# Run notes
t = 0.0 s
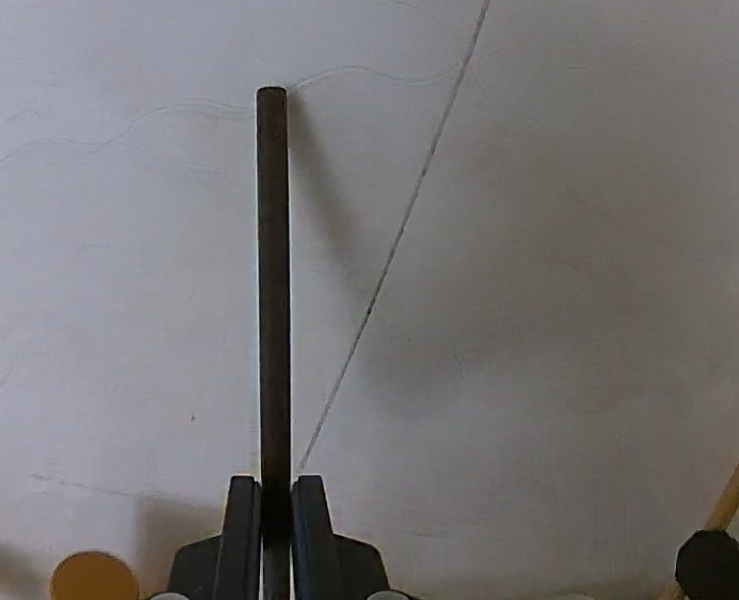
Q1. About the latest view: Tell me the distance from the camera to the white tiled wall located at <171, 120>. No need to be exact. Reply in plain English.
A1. It's roughly 13 cm from the lens.

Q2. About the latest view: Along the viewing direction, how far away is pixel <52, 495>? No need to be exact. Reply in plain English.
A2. Maybe 20 cm.

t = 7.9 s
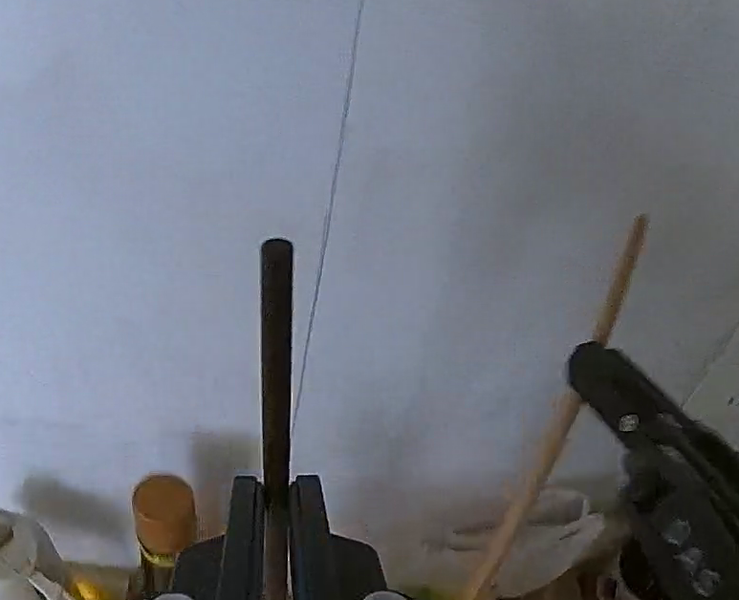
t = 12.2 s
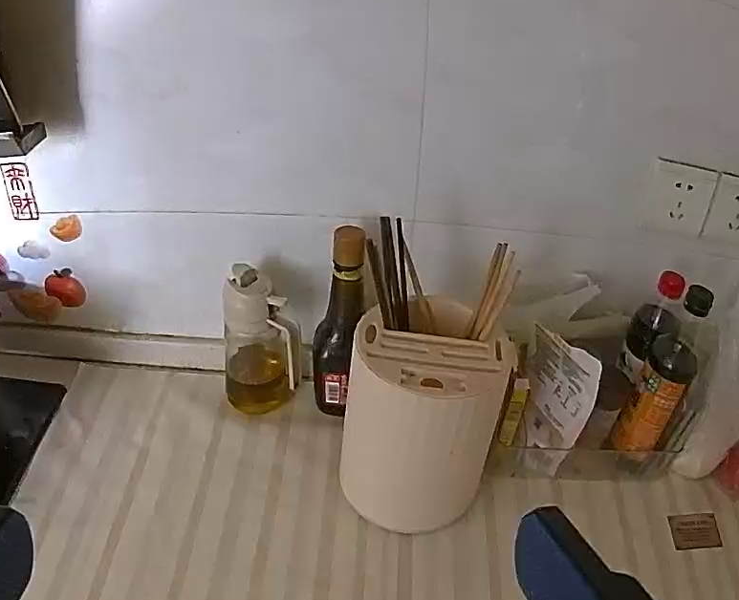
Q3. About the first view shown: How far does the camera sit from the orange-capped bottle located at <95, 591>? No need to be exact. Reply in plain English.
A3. The depth is 16 cm.

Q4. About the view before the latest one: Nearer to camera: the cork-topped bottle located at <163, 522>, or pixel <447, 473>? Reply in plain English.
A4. The cork-topped bottle located at <163, 522>, I think.

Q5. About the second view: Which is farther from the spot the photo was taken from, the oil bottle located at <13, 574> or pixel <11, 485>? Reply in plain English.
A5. My answer is pixel <11, 485>.

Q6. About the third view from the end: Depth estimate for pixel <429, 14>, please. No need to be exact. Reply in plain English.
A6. About 12 cm from the camera.

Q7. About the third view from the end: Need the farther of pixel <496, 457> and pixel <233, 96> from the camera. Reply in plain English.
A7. The farther one is pixel <496, 457>.

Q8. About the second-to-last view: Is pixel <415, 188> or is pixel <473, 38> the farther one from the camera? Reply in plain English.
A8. That would be pixel <415, 188>.

